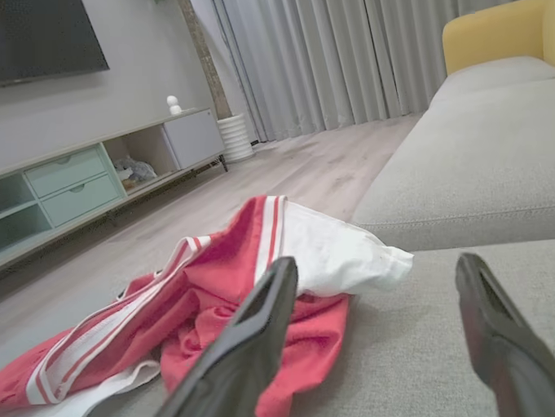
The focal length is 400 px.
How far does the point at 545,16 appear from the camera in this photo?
2.016 m

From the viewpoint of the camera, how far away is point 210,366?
0.259 feet

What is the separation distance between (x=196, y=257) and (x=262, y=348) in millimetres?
255

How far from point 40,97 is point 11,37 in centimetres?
32.3

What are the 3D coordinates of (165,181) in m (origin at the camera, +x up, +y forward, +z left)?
(0.168, 2.867, 0.701)

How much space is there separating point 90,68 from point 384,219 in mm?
2657

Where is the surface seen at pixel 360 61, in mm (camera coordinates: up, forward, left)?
(1311, 3611, -742)

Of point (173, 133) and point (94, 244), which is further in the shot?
point (173, 133)

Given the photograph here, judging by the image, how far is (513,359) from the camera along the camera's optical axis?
0.219ft

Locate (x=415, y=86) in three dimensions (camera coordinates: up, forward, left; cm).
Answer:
(108.3, 346.5, -120.8)

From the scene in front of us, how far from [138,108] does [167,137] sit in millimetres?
458

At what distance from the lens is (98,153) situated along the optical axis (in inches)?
96.21

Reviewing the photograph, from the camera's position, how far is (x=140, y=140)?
9.757ft

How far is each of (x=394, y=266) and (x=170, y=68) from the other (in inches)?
137.32

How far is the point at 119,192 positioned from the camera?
251.2cm

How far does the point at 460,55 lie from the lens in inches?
103.19

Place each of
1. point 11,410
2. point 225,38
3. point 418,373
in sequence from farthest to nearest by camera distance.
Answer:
point 225,38 > point 11,410 > point 418,373

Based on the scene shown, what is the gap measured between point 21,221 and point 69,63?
1.031m

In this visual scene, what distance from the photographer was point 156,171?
302.0cm

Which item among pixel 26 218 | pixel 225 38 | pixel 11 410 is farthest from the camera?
pixel 225 38

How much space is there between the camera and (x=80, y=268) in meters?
2.103

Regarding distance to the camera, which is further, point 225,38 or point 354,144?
point 225,38

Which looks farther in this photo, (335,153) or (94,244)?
(335,153)
